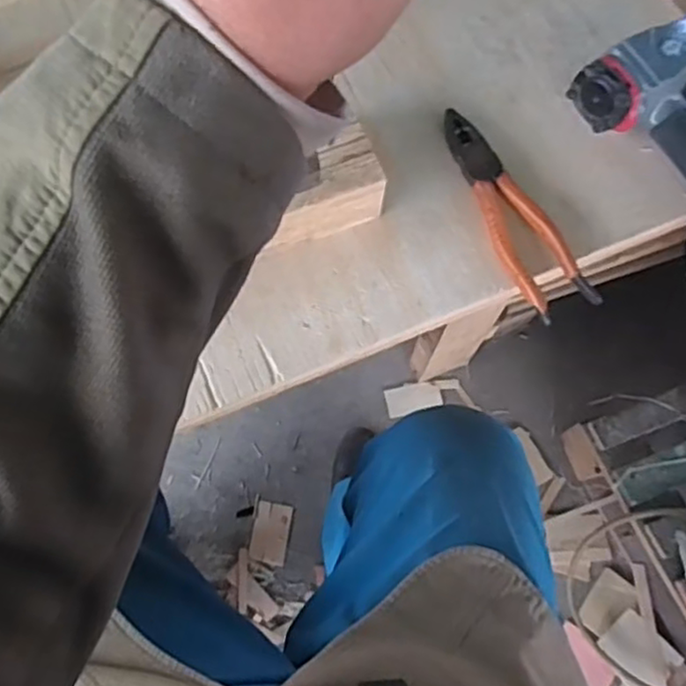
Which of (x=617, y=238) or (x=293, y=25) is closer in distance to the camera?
(x=293, y=25)

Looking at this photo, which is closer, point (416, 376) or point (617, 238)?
point (617, 238)

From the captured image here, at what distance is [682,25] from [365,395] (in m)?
0.745

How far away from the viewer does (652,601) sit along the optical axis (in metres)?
1.069

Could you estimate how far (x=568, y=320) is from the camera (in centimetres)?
126.6

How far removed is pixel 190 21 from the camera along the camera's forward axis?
16.8 centimetres

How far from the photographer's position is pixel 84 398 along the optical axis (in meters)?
0.200

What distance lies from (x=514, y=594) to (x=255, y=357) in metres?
0.269

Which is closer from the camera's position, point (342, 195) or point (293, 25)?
point (293, 25)

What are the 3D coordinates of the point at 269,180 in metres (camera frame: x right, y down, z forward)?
(-0.023, -0.050, 0.200)

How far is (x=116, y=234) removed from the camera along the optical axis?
180 millimetres

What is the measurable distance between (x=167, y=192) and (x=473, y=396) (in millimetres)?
1051

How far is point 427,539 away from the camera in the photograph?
570mm

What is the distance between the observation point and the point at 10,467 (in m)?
0.194

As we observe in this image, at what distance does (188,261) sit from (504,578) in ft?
1.430

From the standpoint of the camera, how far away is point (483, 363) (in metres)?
1.209

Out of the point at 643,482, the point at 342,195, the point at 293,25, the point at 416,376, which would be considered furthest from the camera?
the point at 416,376

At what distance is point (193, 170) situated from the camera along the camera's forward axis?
0.179 metres

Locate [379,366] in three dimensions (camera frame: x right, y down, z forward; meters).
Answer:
(0.058, 0.037, 1.180)

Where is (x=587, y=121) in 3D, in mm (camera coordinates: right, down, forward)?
(211, -195, 596)

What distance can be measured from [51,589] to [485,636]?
36.9 cm

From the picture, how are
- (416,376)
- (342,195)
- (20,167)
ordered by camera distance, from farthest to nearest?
(416,376)
(342,195)
(20,167)
